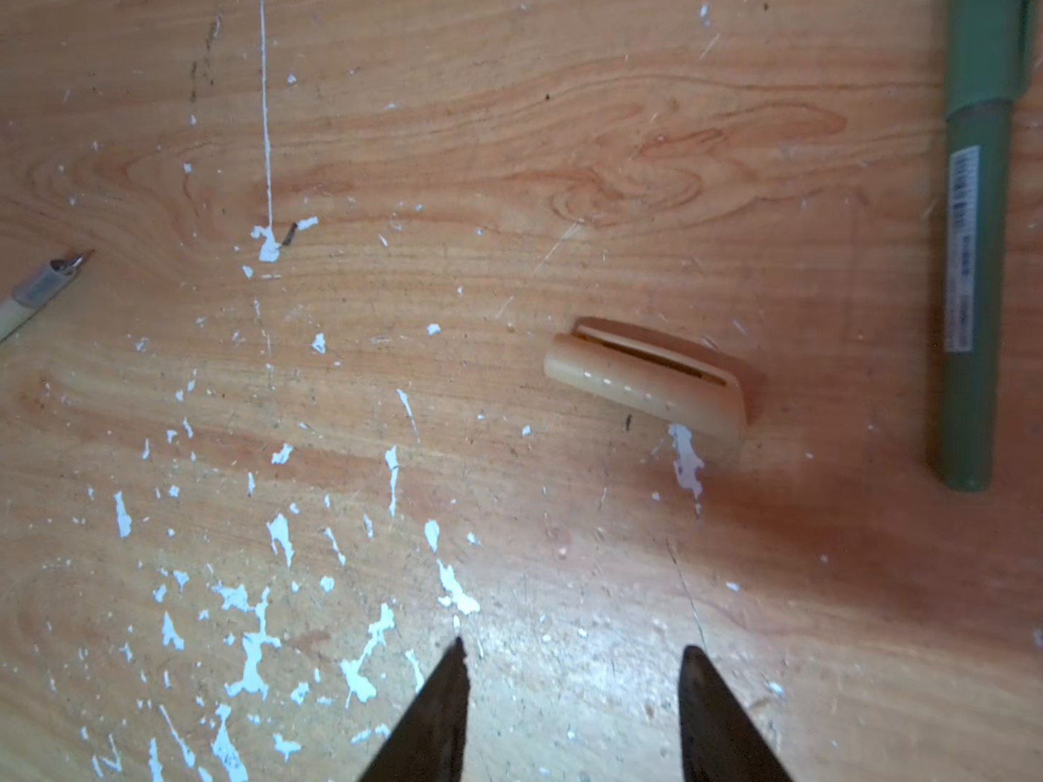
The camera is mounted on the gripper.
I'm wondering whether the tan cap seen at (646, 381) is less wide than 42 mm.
Yes.
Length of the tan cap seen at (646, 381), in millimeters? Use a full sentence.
The maximum extent of the tan cap seen at (646, 381) is roughly 60 mm.
